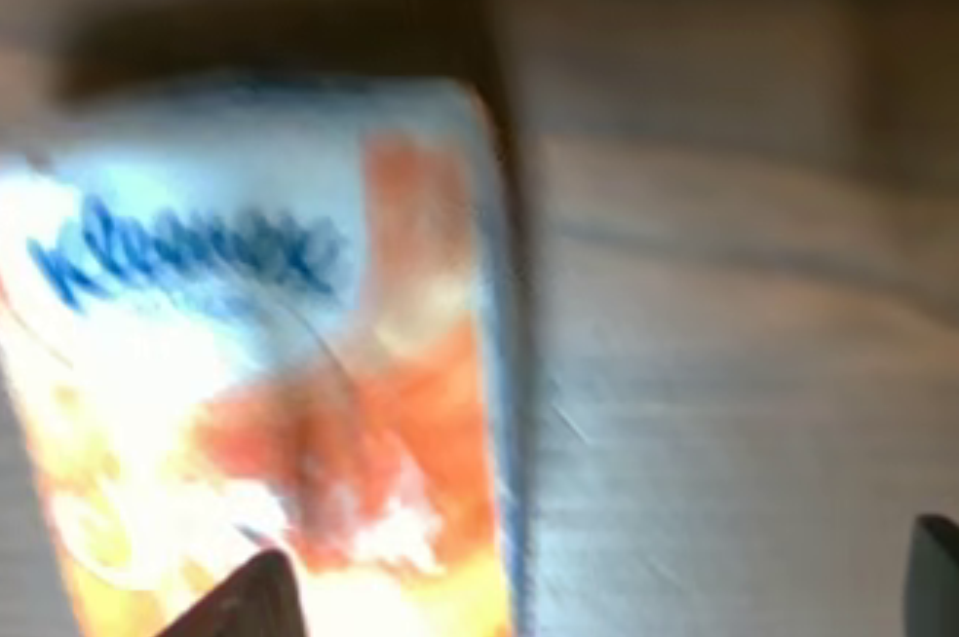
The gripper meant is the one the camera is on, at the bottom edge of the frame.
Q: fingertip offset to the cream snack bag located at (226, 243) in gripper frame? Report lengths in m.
left: 0.034 m, then up: 0.035 m, then forward: 0.013 m

